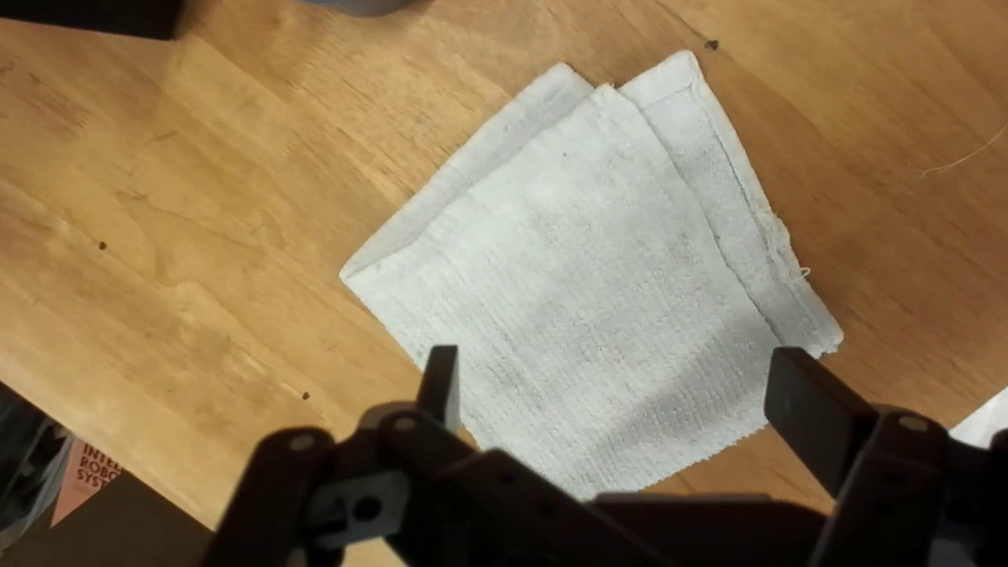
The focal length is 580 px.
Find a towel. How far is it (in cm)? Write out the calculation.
Location: (586, 257)
Edges: (483, 127), (740, 436)
Apparent size = sqrt((740 - 483)**2 + (436 - 127)**2) = 402 px
True size ~ 21.3 cm
Distance from the camera = focal length * true size / apparent size = 580 * 21.3 / 402 = 30.7 cm
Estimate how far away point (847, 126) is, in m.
0.267
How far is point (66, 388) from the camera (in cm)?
41.6
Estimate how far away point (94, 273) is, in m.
0.380
